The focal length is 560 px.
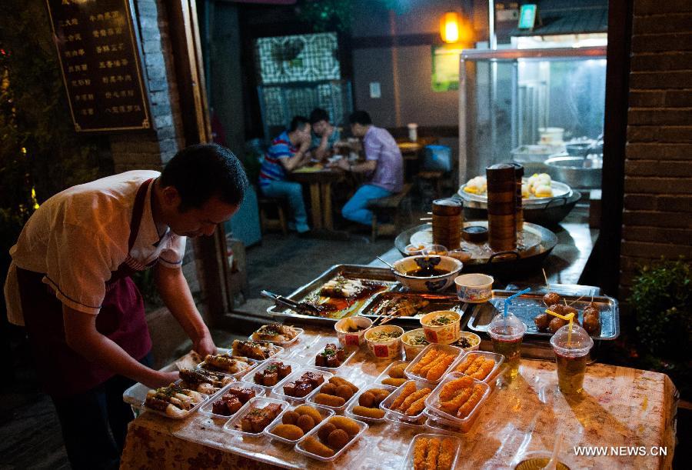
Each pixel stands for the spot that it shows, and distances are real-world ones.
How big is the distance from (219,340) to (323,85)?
7.59 metres

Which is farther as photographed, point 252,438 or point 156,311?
point 156,311

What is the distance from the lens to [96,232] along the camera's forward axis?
2529 mm

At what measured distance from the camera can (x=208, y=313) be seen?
20.7ft

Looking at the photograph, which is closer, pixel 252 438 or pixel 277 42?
pixel 252 438

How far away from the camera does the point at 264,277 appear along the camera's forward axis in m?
8.17

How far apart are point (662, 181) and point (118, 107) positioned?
15.6 feet

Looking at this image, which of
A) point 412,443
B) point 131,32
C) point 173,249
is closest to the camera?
point 412,443

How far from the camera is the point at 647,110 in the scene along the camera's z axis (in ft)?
12.2

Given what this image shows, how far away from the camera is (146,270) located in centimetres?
575

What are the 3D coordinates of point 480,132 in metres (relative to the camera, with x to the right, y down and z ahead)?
(1.50, -1.14, 6.23)

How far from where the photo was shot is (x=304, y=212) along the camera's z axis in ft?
33.2

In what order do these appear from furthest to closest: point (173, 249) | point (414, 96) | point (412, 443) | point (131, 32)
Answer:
point (414, 96)
point (131, 32)
point (173, 249)
point (412, 443)

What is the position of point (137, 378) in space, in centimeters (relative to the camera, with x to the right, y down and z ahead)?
(-103, 71, 276)

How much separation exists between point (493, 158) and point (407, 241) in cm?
299

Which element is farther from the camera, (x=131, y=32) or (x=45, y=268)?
(x=131, y=32)

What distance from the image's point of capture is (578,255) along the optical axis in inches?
170

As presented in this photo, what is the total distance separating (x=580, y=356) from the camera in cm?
236

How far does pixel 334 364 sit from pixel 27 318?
67.8 inches

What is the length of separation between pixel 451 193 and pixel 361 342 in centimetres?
888

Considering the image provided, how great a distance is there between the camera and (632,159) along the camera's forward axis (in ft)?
12.6

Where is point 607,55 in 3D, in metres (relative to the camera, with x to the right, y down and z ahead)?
(1.82, -1.25, 3.89)

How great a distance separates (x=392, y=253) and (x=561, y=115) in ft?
19.4
